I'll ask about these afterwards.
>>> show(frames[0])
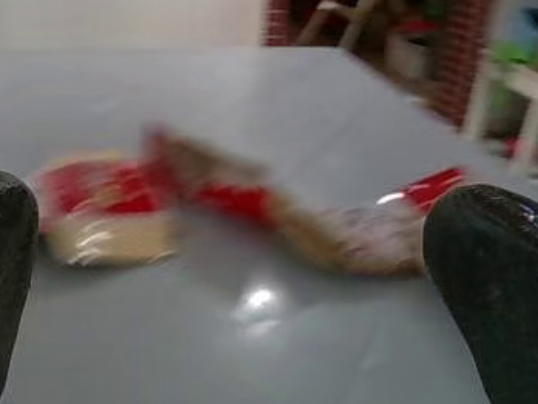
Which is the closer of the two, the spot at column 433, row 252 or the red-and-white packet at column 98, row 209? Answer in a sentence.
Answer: Weighing the spot at column 433, row 252 against the red-and-white packet at column 98, row 209 for camera distance, the nearer is the spot at column 433, row 252.
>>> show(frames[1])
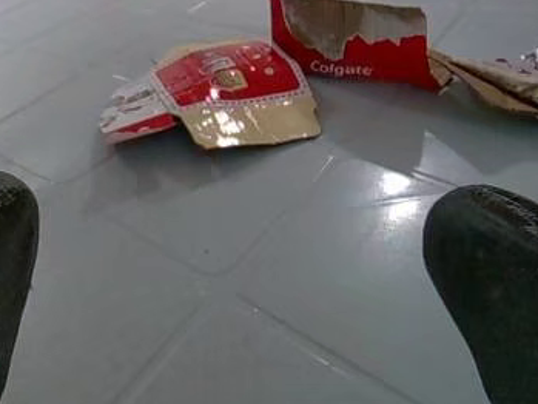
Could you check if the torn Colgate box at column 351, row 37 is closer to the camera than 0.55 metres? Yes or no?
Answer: yes
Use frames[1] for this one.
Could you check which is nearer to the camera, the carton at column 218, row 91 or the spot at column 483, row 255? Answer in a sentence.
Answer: Looking at the carton at column 218, row 91 and the spot at column 483, row 255, the camera sits closer to the spot at column 483, row 255.
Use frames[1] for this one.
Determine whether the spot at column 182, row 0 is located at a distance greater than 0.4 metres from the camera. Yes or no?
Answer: yes
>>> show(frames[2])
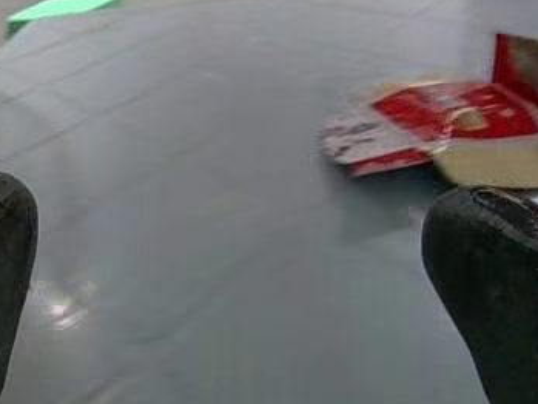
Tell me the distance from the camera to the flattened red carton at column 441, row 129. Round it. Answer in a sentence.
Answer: The flattened red carton at column 441, row 129 sits 0.35 metres from the camera.
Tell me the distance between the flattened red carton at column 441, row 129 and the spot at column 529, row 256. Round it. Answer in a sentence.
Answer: The estimated distance from the spot at column 529, row 256 to the flattened red carton at column 441, row 129 is 0.28 metres.
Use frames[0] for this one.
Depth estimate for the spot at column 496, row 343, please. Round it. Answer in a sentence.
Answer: From the lens, the spot at column 496, row 343 is about 0.09 metres away.
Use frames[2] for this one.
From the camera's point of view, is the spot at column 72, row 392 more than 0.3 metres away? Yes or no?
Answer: no
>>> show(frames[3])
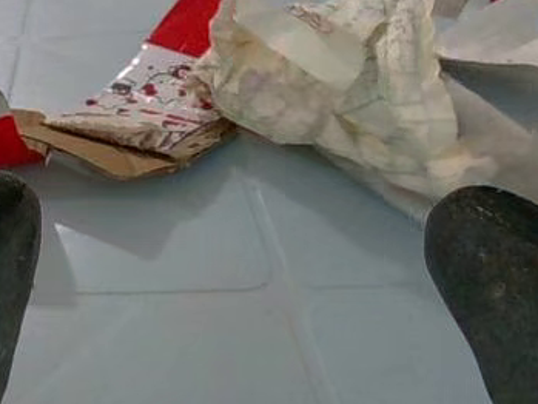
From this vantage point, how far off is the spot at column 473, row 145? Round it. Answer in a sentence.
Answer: In this image, the depth of the spot at column 473, row 145 is roughly 0.27 metres.
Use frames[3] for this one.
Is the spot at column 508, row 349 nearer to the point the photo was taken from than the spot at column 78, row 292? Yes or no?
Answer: yes
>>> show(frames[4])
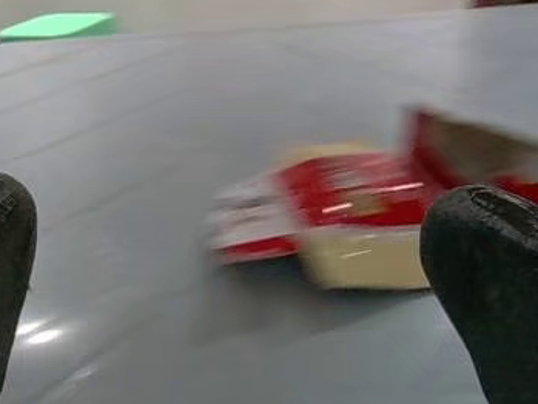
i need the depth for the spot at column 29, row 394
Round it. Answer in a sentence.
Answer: The depth of the spot at column 29, row 394 is 0.25 metres.
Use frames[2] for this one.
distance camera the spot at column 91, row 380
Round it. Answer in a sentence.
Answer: Judging by eye, the spot at column 91, row 380 is 0.23 metres from the camera.
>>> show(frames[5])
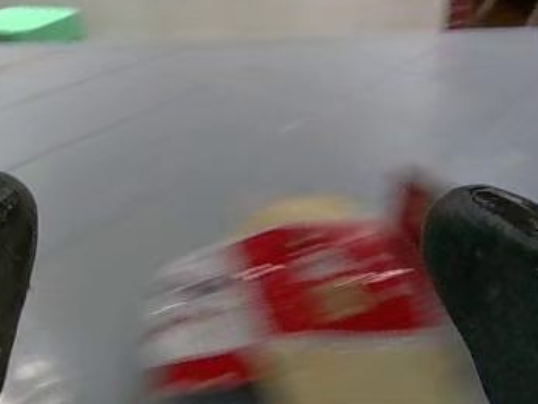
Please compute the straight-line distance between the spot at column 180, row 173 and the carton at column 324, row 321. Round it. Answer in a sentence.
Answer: distance from the spot at column 180, row 173 to the carton at column 324, row 321 is roughly 0.19 metres
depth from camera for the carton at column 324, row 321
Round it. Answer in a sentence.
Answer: From where the picture was taken, the carton at column 324, row 321 is about 0.26 metres away.
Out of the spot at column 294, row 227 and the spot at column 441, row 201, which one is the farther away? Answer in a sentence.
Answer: Of the pair the spot at column 294, row 227 and the spot at column 441, row 201, the one farther out is the spot at column 294, row 227.
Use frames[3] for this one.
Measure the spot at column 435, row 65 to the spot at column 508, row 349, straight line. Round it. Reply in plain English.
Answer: Straight-line distance, the spot at column 435, row 65 to the spot at column 508, row 349: 0.18 metres.
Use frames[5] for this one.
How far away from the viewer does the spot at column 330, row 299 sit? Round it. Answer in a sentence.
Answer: The spot at column 330, row 299 lies at roughly 0.27 metres from the camera.
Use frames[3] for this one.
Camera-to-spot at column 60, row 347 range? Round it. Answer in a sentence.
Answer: Looking through the camera, the spot at column 60, row 347 is about 0.20 metres away.
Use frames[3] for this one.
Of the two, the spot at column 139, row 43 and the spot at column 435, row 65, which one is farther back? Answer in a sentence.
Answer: Of the spot at column 139, row 43 and the spot at column 435, row 65, the one with the larger depth is the spot at column 139, row 43.
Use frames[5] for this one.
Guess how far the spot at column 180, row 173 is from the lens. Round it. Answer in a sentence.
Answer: The spot at column 180, row 173 has a depth from the camera of 0.41 metres.
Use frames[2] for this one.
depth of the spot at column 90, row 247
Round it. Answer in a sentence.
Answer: The spot at column 90, row 247 is at a depth of 0.31 metres.
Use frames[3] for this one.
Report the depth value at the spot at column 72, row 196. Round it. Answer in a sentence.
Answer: The z-distance from the camera to the spot at column 72, row 196 is 0.26 metres.
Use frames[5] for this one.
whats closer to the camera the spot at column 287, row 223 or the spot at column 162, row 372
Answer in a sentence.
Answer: Comparing the spot at column 287, row 223 and the spot at column 162, row 372, the smaller distance from the camera belongs to the spot at column 162, row 372.
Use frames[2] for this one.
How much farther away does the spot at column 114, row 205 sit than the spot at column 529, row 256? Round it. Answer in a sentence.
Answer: The difference in camera distance, the spot at column 114, row 205 minus the spot at column 529, row 256, is 0.26 metres.
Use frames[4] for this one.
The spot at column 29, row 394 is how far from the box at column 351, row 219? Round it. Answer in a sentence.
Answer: A string stretched from the box at column 351, row 219 to the spot at column 29, row 394 would measure 0.17 metres.
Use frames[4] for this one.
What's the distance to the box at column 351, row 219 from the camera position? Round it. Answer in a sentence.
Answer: The box at column 351, row 219 lies at roughly 0.33 metres from the camera.
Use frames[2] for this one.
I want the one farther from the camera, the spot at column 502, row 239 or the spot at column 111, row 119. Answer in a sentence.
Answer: When the spot at column 502, row 239 and the spot at column 111, row 119 are compared by camera distance, the farther is the spot at column 111, row 119.
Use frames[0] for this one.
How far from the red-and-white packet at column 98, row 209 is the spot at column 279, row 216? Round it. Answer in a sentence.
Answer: The vector from the spot at column 279, row 216 to the red-and-white packet at column 98, row 209 has a length of 0.12 metres.
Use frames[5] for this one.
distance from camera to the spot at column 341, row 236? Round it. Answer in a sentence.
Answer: The z-distance from the camera to the spot at column 341, row 236 is 0.31 metres.
